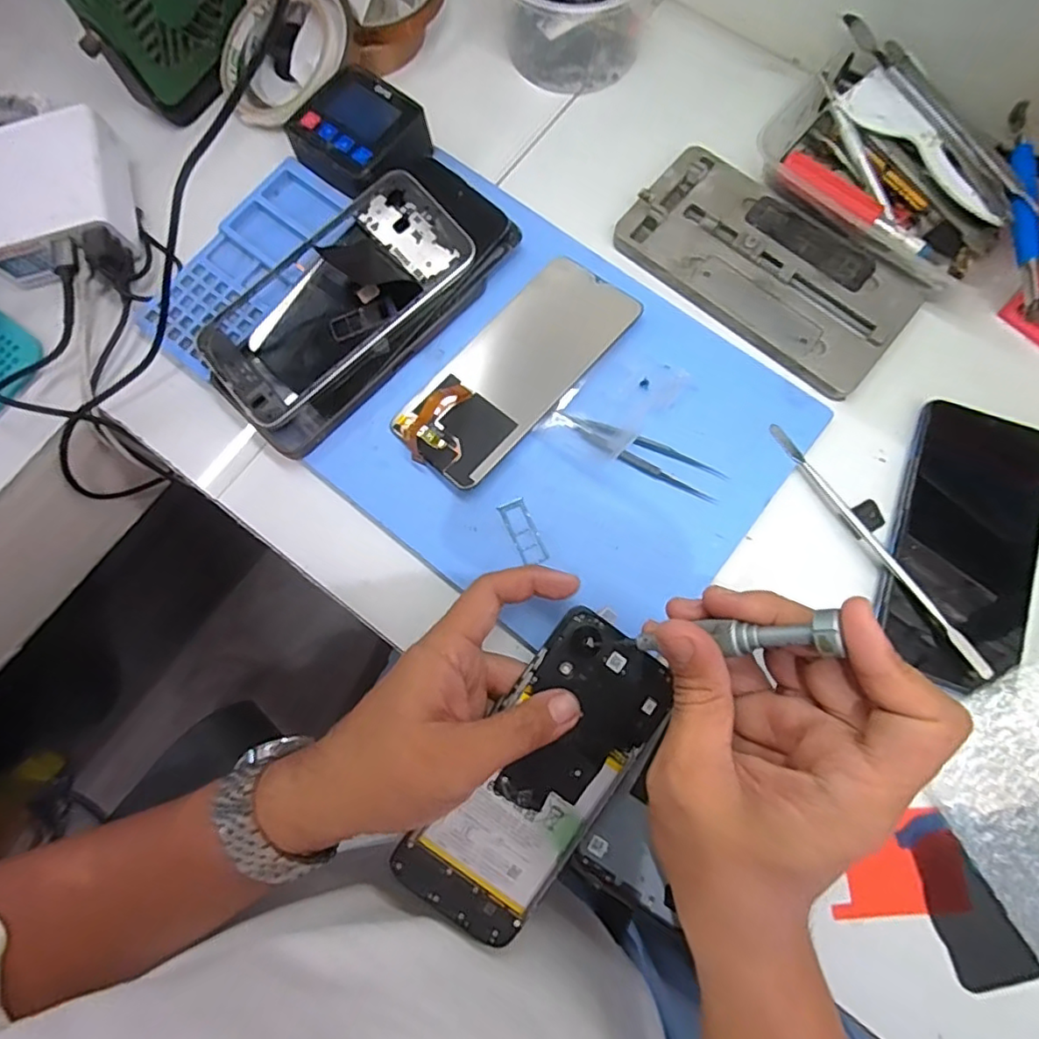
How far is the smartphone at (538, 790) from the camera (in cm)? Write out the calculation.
Opposite edges: (635, 643), (438, 914)
Actual size across the line of sight ≈ 16.7 cm
Size in the image = √((635 − 438)² + (914 − 643)²) = 335 px
Focal length ≈ 590 px
Distance from the camera = focal length × actual size ÷ size in the image = 590 × 16.7 ÷ 335 = 29.4 cm
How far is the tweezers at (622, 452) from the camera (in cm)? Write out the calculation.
Opposite edges: (550, 419), (712, 497)
Actual size across the line of sight ≈ 10.4 cm
Size in the image = √((712 − 550)² + (497 − 419)²) = 180 px
Distance from the camera = focal length × actual size ÷ size in the image = 590 × 10.4 ÷ 180 = 34.1 cm
